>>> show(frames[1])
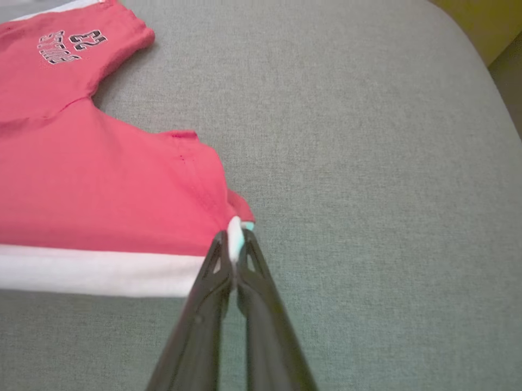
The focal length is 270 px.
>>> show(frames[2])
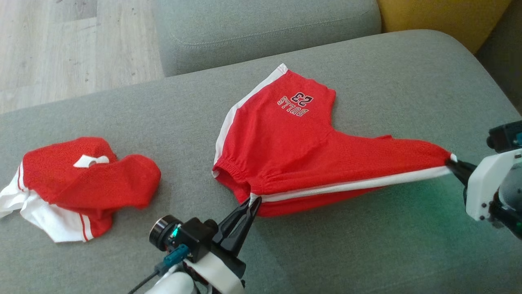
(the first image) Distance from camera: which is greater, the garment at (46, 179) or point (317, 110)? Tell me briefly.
Farther: point (317, 110)
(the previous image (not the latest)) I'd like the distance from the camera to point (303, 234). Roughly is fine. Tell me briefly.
Somewhere near 20 cm.
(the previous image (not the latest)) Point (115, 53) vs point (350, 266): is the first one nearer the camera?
no
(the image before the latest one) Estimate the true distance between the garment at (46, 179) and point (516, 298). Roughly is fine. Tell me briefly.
Roughly 34 cm.
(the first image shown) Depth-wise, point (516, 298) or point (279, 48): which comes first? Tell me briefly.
Point (516, 298).
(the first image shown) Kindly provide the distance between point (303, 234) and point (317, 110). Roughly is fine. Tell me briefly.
Roughly 11 cm.
